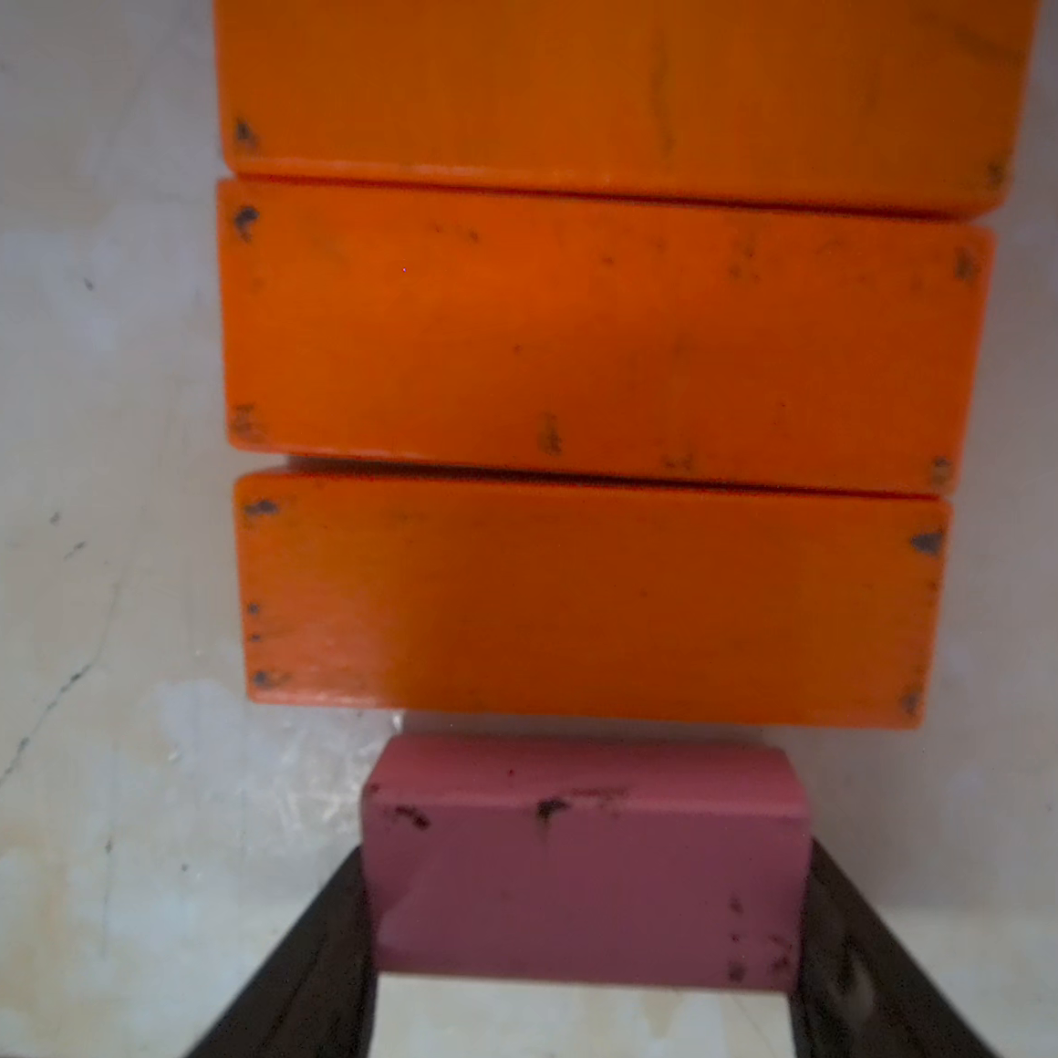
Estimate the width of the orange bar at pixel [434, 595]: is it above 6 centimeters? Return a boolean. False
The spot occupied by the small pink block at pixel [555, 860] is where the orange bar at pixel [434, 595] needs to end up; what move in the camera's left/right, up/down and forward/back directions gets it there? 1.6 centimeters right / 3.4 centimeters down / 0.3 centimeters forward.
